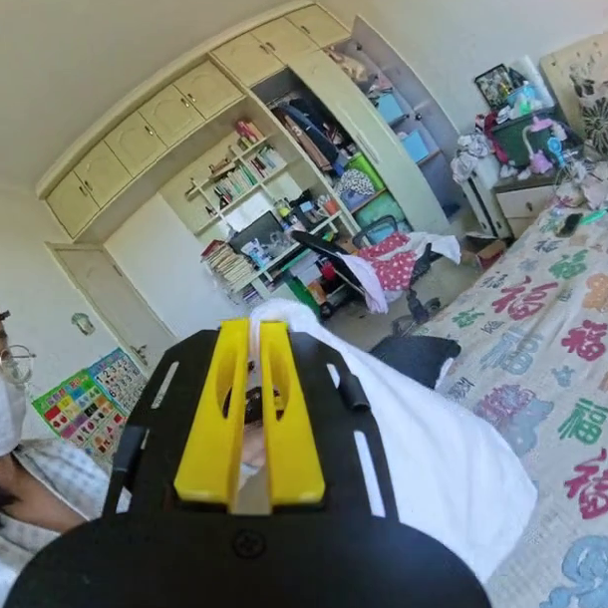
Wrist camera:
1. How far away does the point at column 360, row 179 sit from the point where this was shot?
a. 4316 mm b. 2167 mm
b. 2167 mm
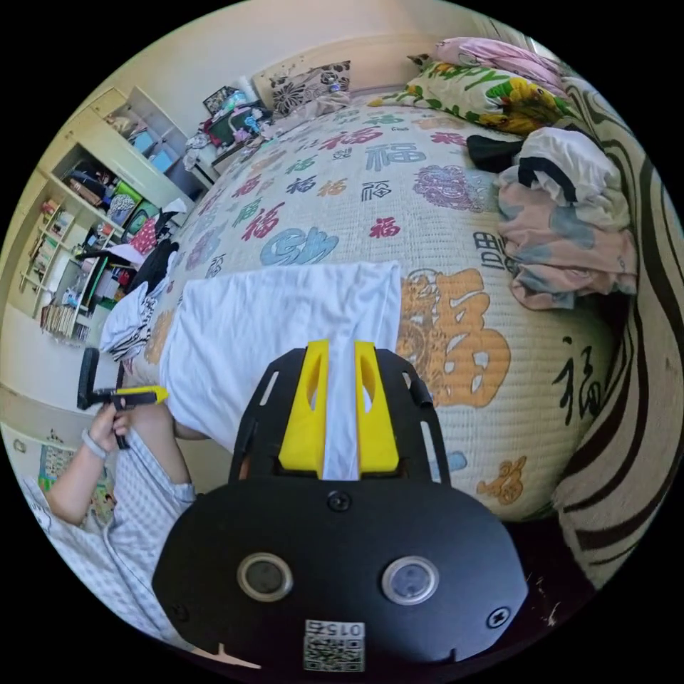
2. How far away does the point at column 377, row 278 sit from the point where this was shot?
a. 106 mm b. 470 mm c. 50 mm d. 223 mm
d. 223 mm
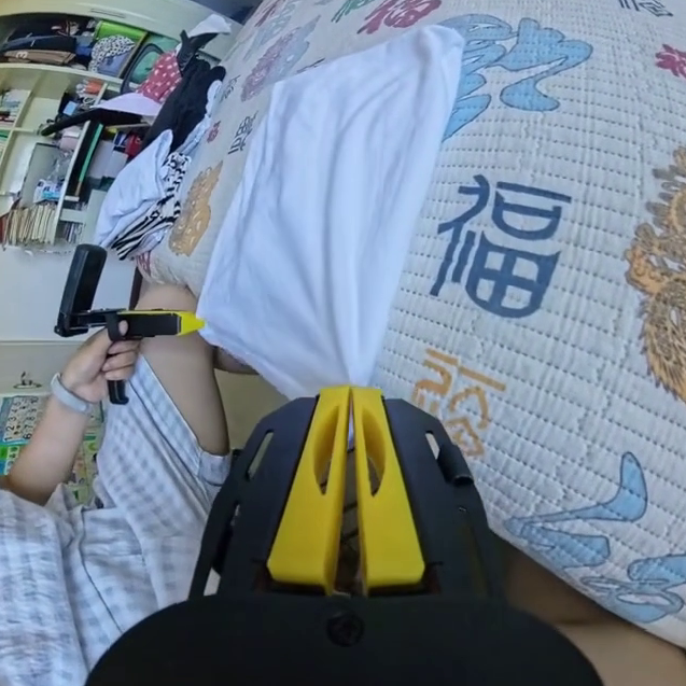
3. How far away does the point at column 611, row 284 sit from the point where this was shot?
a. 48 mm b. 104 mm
b. 104 mm
